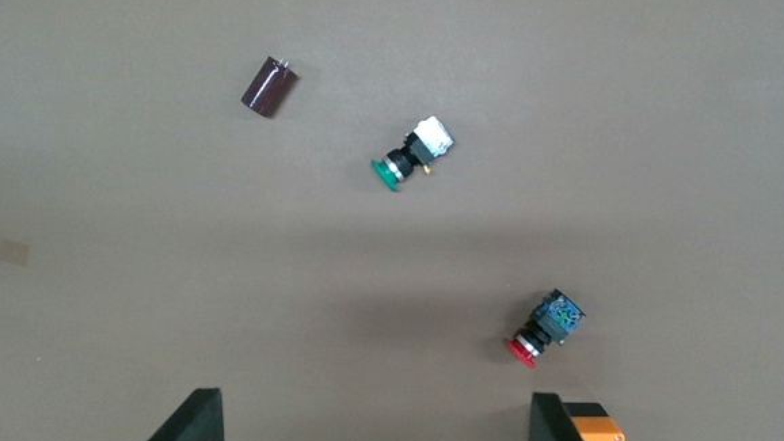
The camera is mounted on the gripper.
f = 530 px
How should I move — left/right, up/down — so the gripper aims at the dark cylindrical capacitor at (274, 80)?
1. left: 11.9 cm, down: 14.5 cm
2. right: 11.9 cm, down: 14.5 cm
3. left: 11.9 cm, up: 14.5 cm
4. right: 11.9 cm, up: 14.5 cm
3. left: 11.9 cm, up: 14.5 cm
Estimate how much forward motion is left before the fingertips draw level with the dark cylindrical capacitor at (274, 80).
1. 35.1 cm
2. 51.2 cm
1. 35.1 cm
